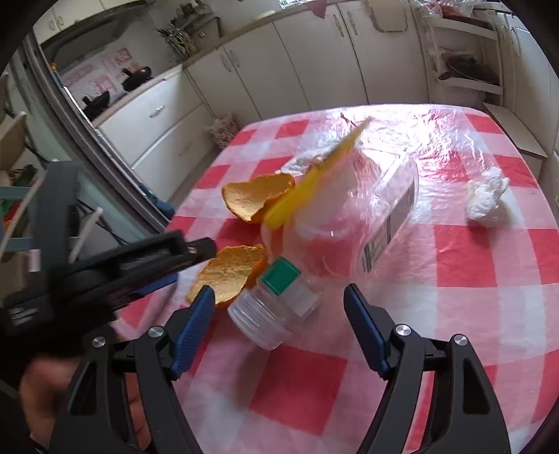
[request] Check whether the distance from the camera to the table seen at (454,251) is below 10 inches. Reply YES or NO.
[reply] YES.
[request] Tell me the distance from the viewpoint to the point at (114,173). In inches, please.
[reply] The depth of the point at (114,173) is 17.1 inches.
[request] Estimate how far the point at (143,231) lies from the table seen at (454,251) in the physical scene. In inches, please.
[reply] The distance from the table seen at (454,251) to the point at (143,231) is 27.4 inches.
